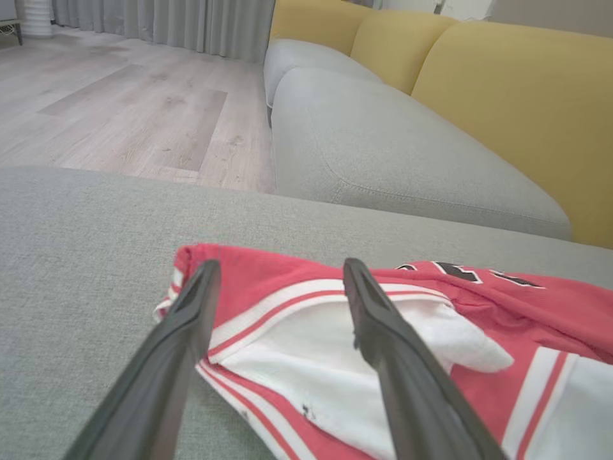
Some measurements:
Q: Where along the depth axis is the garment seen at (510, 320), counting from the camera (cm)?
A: around 20.6 cm
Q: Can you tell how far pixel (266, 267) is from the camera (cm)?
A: around 18.8 cm
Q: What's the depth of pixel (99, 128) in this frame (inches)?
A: around 48.8 in
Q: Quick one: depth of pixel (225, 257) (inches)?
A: around 7.1 in
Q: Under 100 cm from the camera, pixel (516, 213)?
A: yes
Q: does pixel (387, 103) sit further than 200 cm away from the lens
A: no
